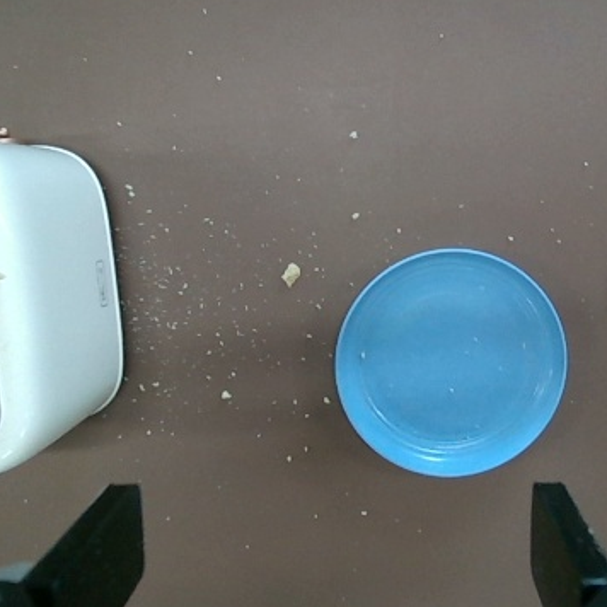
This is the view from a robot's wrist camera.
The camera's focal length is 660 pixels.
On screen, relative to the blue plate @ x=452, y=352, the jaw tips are lower.
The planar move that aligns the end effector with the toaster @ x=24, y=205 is 22 centimeters to the left and 7 centimeters up.
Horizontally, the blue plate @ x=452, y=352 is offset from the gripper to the right.
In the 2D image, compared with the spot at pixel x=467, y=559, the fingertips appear higher.
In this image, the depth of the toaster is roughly 43 centimeters.
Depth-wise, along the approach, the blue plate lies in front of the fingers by 41 centimeters.
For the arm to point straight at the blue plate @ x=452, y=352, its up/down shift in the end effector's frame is 6 centimeters down.
